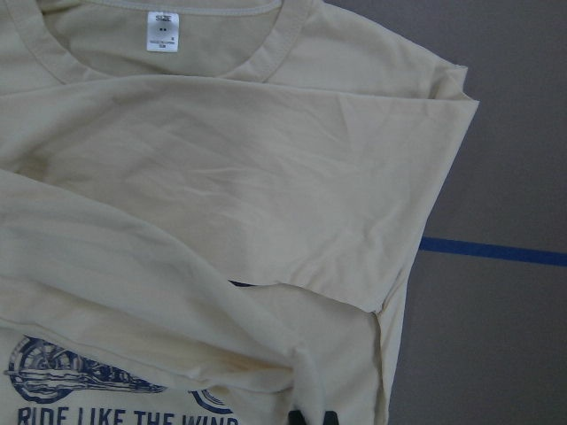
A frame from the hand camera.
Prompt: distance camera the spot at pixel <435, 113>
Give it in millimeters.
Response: 296

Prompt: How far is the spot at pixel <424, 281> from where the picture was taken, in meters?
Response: 0.307

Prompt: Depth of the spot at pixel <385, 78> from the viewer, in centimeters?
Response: 29.2

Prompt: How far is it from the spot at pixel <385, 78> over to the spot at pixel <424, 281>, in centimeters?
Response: 15.0

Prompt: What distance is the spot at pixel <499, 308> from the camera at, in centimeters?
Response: 31.3

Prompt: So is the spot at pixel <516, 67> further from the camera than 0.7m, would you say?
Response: no

